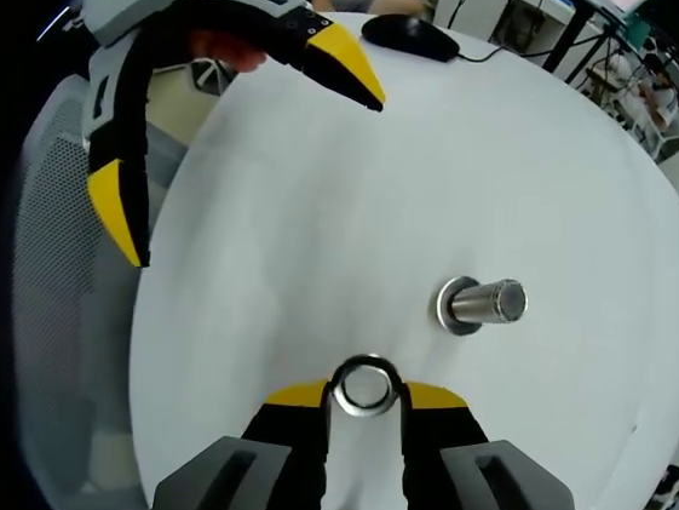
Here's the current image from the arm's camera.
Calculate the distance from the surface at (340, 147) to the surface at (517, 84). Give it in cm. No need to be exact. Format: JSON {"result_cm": 24}
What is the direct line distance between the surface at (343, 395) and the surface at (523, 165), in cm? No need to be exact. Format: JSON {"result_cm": 23}
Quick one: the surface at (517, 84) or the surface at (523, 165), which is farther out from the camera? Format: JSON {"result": "surface at (517, 84)"}
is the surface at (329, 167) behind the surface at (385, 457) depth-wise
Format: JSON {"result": true}
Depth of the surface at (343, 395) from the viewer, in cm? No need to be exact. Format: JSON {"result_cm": 12}
